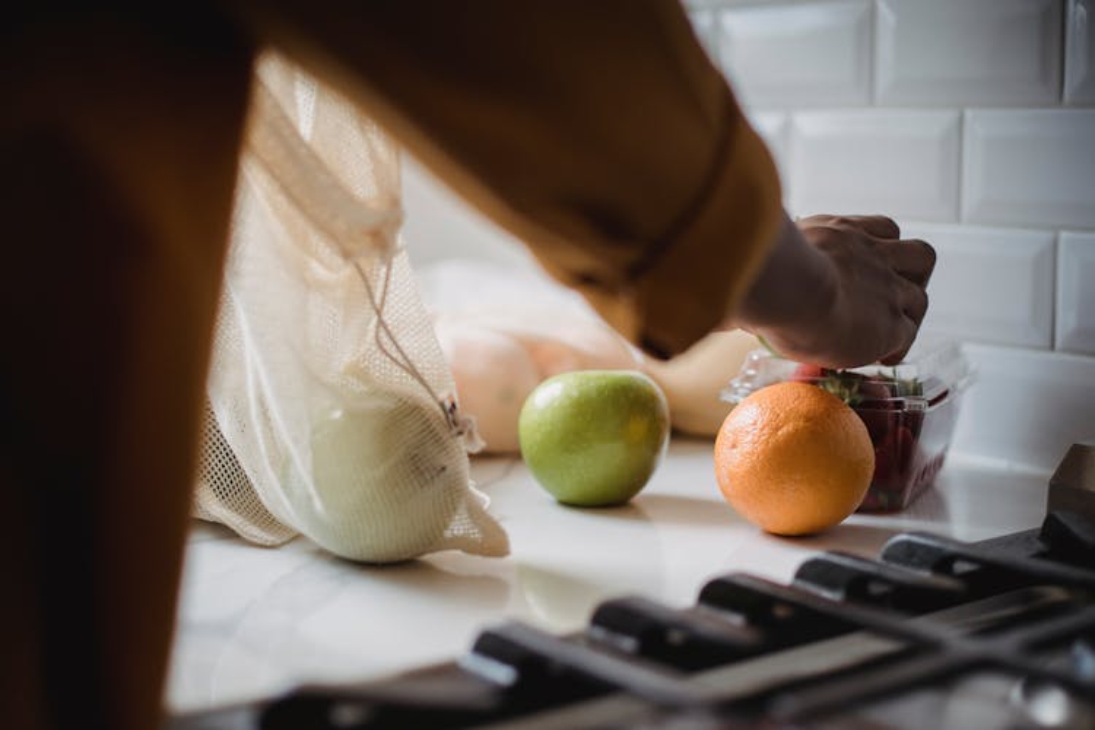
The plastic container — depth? Roughly 117.2 cm from the viewpoint.
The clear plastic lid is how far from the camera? The camera is 117.7 cm from the clear plastic lid.
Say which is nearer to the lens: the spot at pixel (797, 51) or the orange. The orange is closer.
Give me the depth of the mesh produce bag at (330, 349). About 105.2 cm from the camera.
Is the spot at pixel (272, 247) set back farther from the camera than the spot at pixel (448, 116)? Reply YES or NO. YES
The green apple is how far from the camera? Maybe 117.1 cm.
